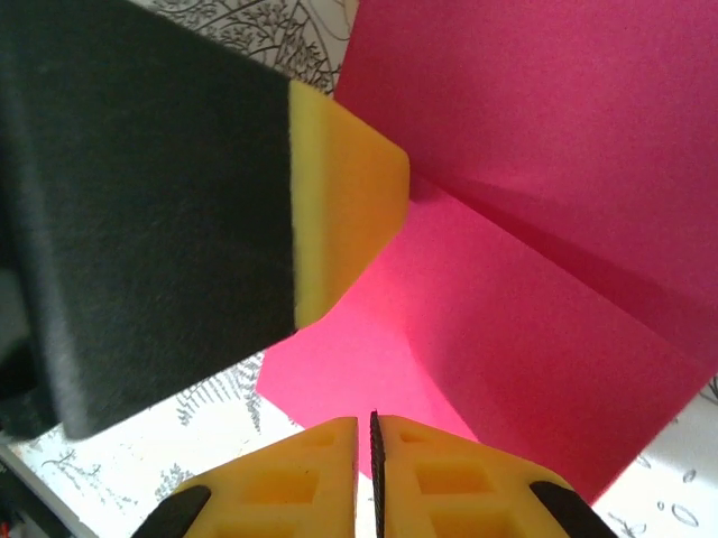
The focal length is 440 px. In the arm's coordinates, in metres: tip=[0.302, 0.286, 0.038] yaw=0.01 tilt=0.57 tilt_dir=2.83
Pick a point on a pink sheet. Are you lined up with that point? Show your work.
Pink sheet: at (564, 117)
Spot straight below the gripper: (414, 384)
Gap right in the image ≈ 0.030 m
Gap up in the image ≈ 0.065 m
Image right, in the arm's axes = (cos(yaw), sin(yaw)) = (cos(0.01), sin(0.01)) = (1.000, 0.010)
Image up, in the arm's axes = (-sin(yaw), cos(yaw)) = (-0.010, 1.000)
Move = gap right × image right + gap up × image up = 0.030 × (1.000, 0.010) + 0.065 × (-0.010, 1.000) = (0.029, 0.065) m
Goal = tip + move = (0.302, 0.286) + (0.029, 0.065) = (0.331, 0.351) m
Length of the move = √(0.029² + 0.065²) = 0.071 m
Lined up (within 0.02 m)? 0.071 ≥ 0.02, so no
